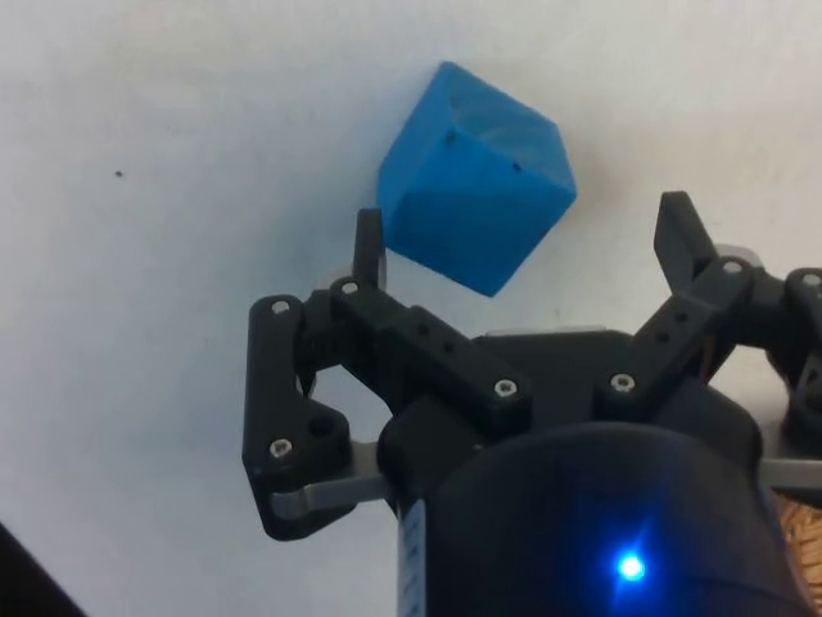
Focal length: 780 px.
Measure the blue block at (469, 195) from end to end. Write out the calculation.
Physical size: about 6.7 cm
Edges: (428, 267), (522, 105)
Size in pixels = sqrt((522 - 428)^2 + (267 - 105)^2) = 187 px
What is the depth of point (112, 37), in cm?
26.8
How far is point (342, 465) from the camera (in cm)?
15.1
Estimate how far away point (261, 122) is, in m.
0.29
